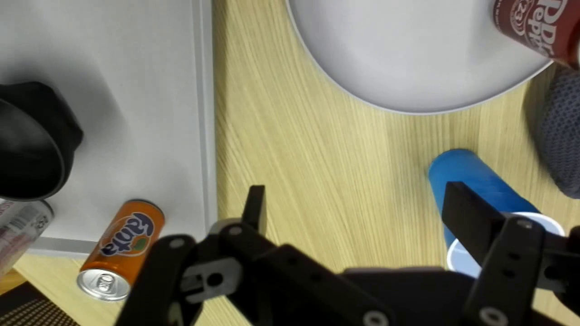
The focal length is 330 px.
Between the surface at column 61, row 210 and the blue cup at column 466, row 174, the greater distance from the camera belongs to the surface at column 61, row 210.
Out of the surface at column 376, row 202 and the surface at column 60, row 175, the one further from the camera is the surface at column 376, row 202.
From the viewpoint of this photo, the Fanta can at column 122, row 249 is 34.8 cm away.
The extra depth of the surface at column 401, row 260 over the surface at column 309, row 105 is 13.0 cm.
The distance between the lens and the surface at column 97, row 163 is 38.2 cm.
